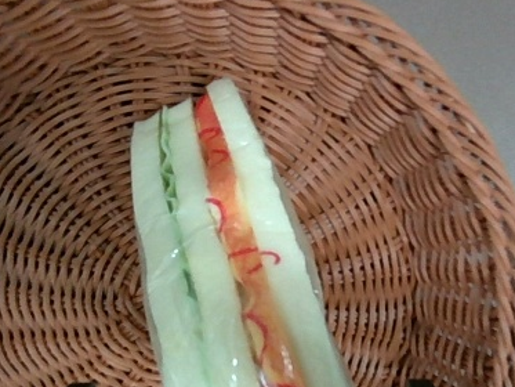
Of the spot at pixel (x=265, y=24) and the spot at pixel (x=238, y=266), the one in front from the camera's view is the spot at pixel (x=238, y=266).
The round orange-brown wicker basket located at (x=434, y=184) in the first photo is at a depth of 21.7cm.
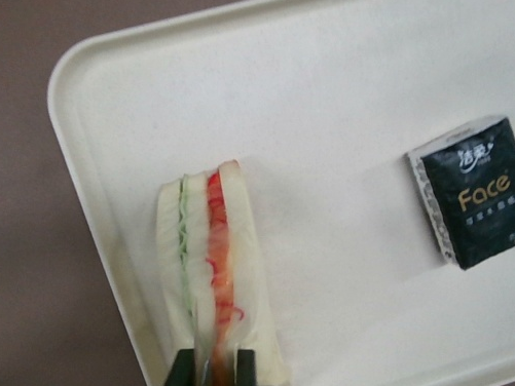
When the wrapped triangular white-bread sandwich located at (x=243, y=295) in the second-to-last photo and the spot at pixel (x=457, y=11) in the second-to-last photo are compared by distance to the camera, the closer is the wrapped triangular white-bread sandwich located at (x=243, y=295) in the second-to-last photo.
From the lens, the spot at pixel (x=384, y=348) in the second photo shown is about 25.4cm away.
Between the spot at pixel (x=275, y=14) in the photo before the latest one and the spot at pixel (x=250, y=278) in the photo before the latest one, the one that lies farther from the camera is the spot at pixel (x=275, y=14) in the photo before the latest one.
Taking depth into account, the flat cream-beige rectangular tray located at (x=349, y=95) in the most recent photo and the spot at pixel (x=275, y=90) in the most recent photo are 4.3cm apart.
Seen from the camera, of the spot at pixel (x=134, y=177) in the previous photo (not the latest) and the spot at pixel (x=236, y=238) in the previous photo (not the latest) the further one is the spot at pixel (x=134, y=177) in the previous photo (not the latest).
